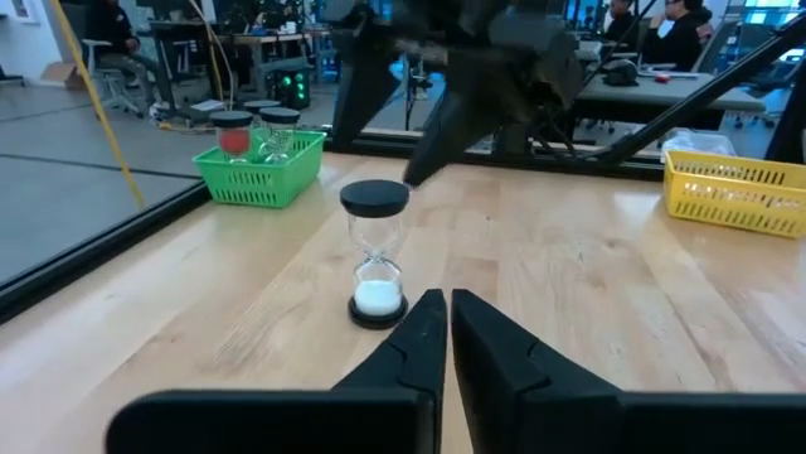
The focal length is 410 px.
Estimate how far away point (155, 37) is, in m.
3.517
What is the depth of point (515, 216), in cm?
47.5
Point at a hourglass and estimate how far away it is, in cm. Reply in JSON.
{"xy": [373, 197], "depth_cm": 26.3}
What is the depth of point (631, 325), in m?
0.305
